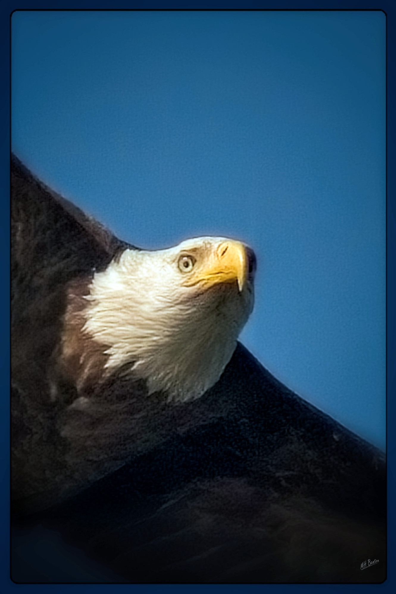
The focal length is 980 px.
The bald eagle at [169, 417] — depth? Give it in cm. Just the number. 87.8
